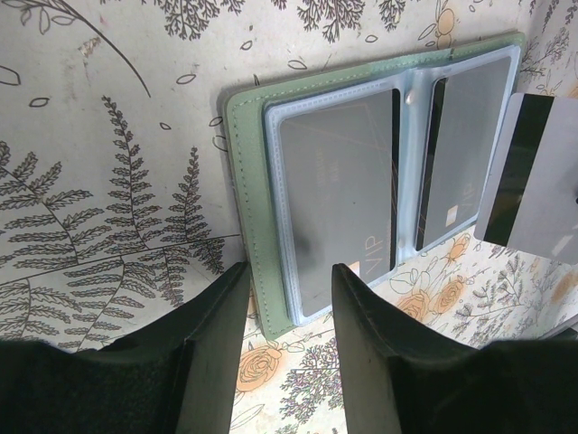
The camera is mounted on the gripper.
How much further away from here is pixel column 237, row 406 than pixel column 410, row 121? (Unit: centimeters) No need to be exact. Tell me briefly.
Something like 3 centimetres.
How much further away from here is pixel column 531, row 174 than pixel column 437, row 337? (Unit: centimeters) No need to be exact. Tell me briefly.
Something like 12 centimetres.
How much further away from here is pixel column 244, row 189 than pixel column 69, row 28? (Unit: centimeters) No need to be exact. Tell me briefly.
Something like 4 centimetres.
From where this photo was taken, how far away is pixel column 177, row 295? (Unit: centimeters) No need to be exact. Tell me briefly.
Looks like 14 centimetres.
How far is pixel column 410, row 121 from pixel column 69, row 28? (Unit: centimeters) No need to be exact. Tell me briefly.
About 12 centimetres.
